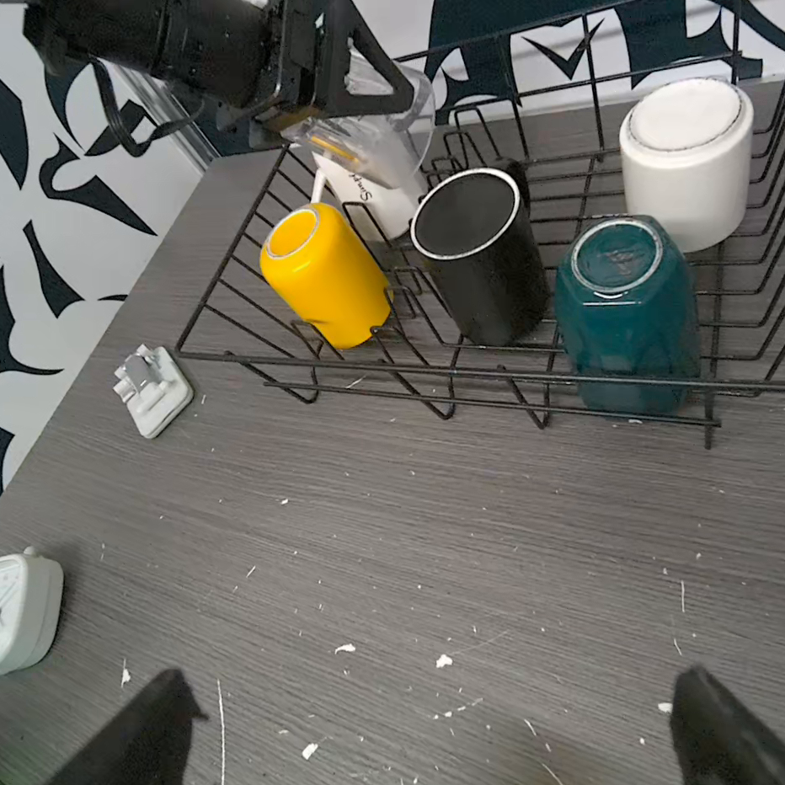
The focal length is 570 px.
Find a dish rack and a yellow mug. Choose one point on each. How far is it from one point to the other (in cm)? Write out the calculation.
Dish rack: at (766, 302), depth: about 40.5 cm
Yellow mug: at (316, 264), depth: about 44.3 cm
Offset in the image plane: about 33.2 cm
Depth offset = 44.3 - 40.5 = 3.8 cm
Distance = sqrt(offset in the image plane^2 + depth offset^2) = sqrt(33.2^2 + 3.8^2) = 33.4 cm
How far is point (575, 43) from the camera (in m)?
0.59
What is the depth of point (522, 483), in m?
0.41
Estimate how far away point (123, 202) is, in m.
0.83
